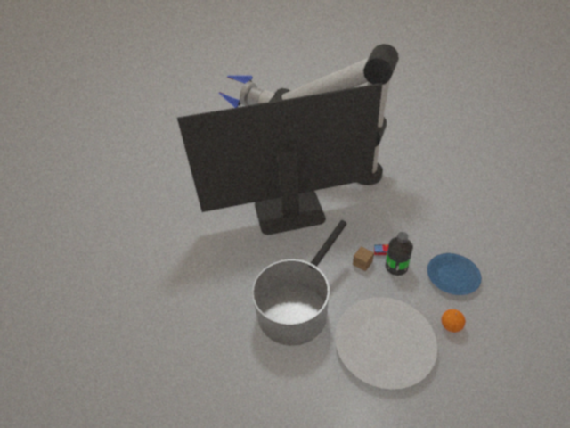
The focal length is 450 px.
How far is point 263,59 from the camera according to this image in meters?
2.29

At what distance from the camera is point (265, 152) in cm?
131.0

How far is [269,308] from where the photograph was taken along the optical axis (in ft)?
4.11

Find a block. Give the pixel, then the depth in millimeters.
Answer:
[362, 259], 1303 millimeters

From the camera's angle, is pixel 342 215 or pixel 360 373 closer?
pixel 360 373

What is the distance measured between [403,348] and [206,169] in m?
0.73

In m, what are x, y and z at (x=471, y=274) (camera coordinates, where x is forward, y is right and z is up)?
(1.289, 0.540, -0.174)

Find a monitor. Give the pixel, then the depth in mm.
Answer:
(282, 153), 1294 mm

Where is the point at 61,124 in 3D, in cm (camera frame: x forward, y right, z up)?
(196.7, -98.9, 39.5)

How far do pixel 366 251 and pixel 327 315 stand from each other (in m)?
0.23

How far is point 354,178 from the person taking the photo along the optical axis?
146.8 centimetres

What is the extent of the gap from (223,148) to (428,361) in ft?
2.57

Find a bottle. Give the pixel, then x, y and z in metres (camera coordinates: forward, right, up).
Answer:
[399,254], at (1.242, 0.319, -0.113)

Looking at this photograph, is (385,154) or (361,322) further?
(385,154)

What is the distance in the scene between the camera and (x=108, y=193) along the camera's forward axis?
162.9 cm

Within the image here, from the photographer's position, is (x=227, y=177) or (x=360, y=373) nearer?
(x=360, y=373)

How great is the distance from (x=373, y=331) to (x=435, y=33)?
1857 mm

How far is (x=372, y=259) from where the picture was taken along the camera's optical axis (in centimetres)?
133.3

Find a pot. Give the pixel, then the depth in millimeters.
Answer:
(294, 297), 1272 millimeters

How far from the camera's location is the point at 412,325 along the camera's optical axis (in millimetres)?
1184

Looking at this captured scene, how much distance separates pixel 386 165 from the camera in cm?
166.0
